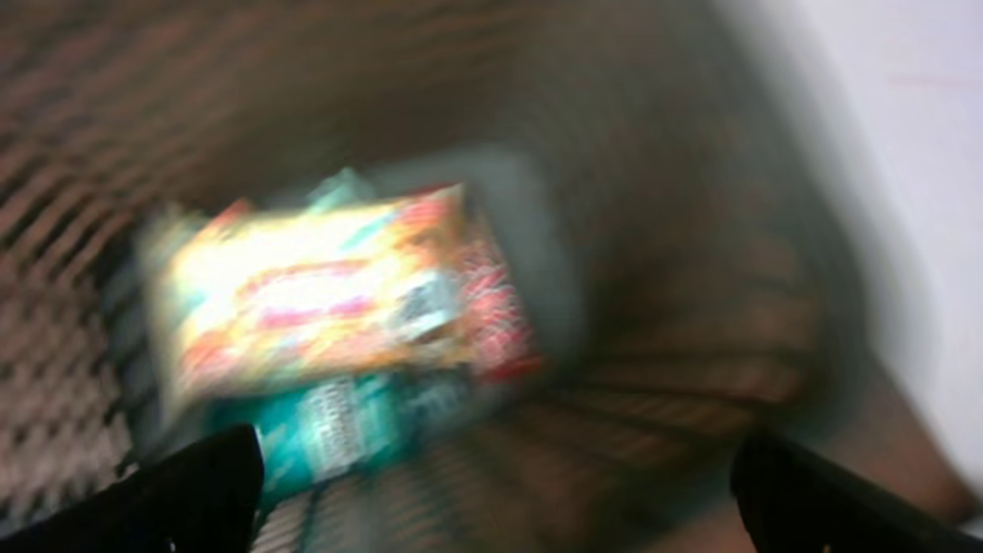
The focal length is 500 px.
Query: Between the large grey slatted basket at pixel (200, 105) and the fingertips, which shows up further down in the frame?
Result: the fingertips
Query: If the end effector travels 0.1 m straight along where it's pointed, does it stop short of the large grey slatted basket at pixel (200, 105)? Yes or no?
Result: yes
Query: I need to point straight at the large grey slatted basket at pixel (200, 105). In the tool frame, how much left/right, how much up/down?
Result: left by 16.3 cm and up by 3.7 cm
